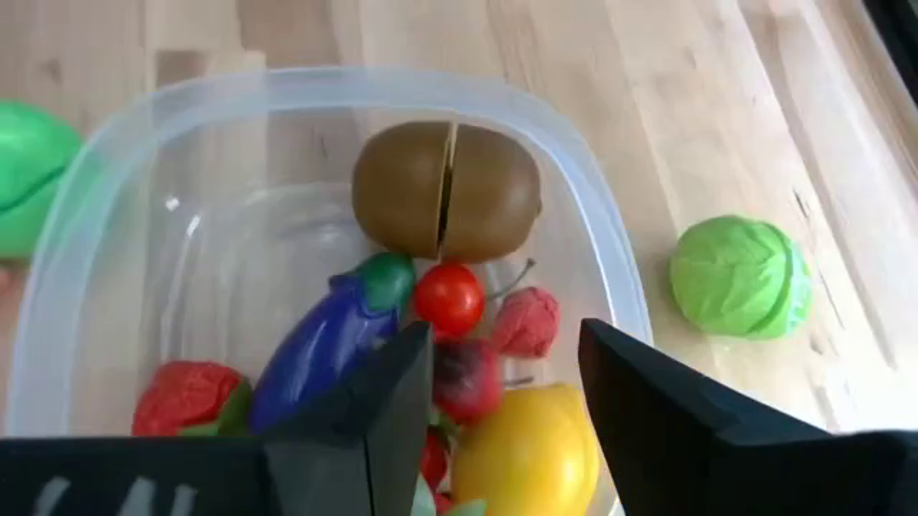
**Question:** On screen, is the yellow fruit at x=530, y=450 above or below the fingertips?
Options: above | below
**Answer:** below

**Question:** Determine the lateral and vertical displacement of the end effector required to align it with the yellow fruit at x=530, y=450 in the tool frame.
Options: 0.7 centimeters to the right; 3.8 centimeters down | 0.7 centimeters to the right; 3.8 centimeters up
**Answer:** 0.7 centimeters to the right; 3.8 centimeters down

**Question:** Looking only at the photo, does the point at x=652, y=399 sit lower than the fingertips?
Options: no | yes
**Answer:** yes

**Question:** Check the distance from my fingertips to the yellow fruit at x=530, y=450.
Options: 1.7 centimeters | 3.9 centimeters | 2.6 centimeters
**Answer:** 3.9 centimeters

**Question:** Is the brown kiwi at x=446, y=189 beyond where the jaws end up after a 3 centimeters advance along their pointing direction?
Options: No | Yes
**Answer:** Yes

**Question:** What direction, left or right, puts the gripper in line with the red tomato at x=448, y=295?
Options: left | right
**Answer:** left

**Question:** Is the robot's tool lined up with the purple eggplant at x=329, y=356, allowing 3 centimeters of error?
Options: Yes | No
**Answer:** No

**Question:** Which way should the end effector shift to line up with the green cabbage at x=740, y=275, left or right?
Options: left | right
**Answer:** right

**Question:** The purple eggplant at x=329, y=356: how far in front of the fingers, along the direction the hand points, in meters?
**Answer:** 0.017 meters

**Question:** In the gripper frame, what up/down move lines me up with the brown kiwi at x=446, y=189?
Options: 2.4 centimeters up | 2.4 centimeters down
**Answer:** 2.4 centimeters up

